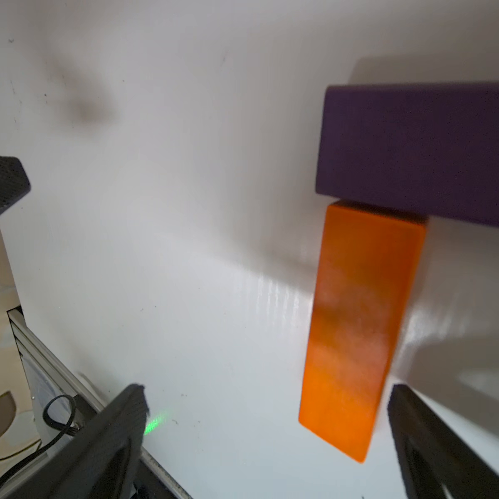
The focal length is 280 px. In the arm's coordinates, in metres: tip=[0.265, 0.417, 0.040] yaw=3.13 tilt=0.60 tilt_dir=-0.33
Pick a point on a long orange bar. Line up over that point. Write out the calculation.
Long orange bar: at (372, 243)
Spot straight below the gripper: (304, 354)
Offset right in the picture ≈ 0.026 m
Offset up in the picture ≈ 0.053 m
Picture right, in the arm's axes = (cos(yaw), sin(yaw)) = (cos(3.13), sin(3.13)) = (-1.000, 0.012)
Picture up, in the arm's axes = (-sin(yaw), cos(yaw)) = (-0.012, -1.000)
Move = offset right · picture right + offset up · picture up = 0.026 · (-1.000, 0.012) + 0.053 · (-0.012, -1.000) = (-0.027, -0.053) m
New position = tip + move = (0.265, 0.417) + (-0.027, -0.053) = (0.238, 0.364) m
Length of the move = √((-0.027)² + (-0.053)²) = 0.059 m
Lined up before moving (within 0.02 m)? 0.059 ≥ 0.02, so no
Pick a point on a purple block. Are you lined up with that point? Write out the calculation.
Purple block: at (482, 153)
Spot straight below the gripper: (304, 354)
Offset right in the picture ≈ 0.047 m
Offset up in the picture ≈ 0.077 m
Picture right, in the arm's axes = (cos(yaw), sin(yaw)) = (cos(3.13), sin(3.13)) = (-1.000, 0.012)
Picture up, in the arm's axes = (-sin(yaw), cos(yaw)) = (-0.012, -1.000)
Move = offset right · picture right + offset up · picture up = 0.047 · (-1.000, 0.012) + 0.077 · (-0.012, -1.000) = (-0.048, -0.076) m
New position = tip + move = (0.265, 0.417) + (-0.048, -0.076) = (0.217, 0.341) m
Length of the move = √((-0.048)² + (-0.076)²) = 0.090 m
Lined up (within 0.02 m)? 0.090 ≥ 0.02, so no
